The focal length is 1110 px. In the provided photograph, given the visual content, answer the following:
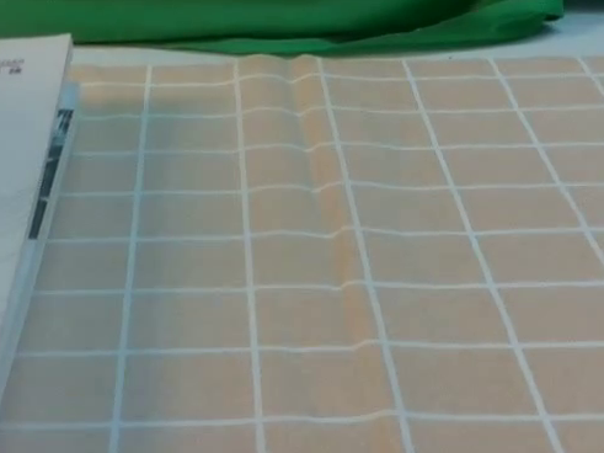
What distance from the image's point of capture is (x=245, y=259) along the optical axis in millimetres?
449

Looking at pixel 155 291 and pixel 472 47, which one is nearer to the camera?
pixel 155 291

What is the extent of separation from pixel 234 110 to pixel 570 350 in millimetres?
241

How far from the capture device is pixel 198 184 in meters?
0.504

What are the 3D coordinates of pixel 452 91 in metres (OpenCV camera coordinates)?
(0.077, -0.069, 0.584)

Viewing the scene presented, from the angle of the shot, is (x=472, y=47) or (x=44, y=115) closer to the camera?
(x=44, y=115)

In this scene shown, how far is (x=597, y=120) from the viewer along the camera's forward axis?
552 millimetres

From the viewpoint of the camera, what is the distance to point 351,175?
50.8 cm

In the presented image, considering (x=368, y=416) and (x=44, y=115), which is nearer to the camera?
(x=368, y=416)

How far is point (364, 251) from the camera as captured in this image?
0.453 m

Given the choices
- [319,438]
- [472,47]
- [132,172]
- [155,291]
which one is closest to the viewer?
[319,438]

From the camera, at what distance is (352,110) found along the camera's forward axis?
1.868 feet

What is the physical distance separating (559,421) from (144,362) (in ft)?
0.467

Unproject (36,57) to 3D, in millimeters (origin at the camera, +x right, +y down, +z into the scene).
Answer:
(-122, -78, 515)

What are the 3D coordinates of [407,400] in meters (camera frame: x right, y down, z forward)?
(0.035, 0.058, 0.371)

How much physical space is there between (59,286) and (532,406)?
187mm

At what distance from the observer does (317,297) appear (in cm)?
42.5

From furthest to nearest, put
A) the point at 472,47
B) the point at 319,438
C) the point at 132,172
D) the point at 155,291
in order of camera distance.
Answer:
the point at 472,47
the point at 132,172
the point at 155,291
the point at 319,438

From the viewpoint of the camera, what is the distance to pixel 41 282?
1.431ft

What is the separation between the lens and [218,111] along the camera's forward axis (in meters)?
0.569

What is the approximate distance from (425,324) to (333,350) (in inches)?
1.45

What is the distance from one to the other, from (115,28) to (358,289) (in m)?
0.279

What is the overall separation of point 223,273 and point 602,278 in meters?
0.146
